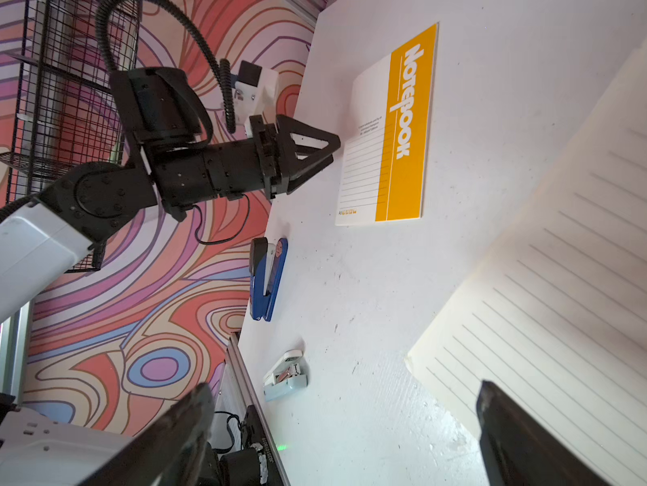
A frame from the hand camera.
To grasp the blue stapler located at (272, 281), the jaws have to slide left.
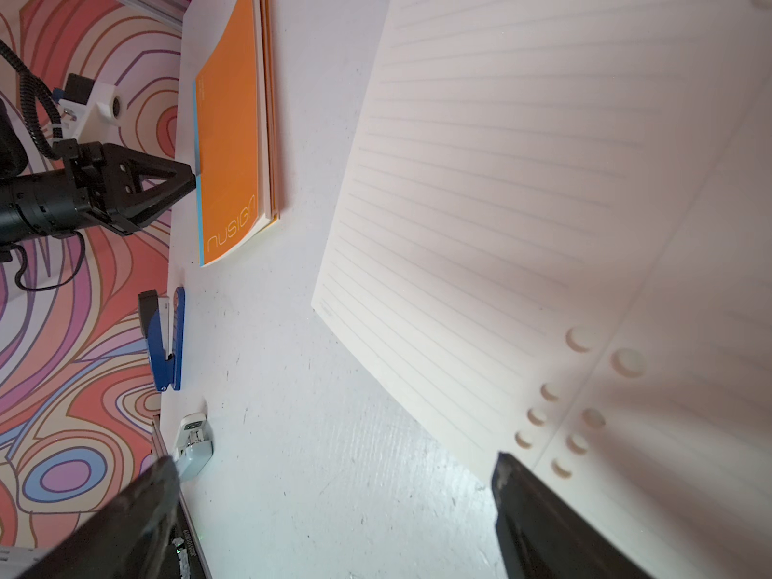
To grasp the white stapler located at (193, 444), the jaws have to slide left.
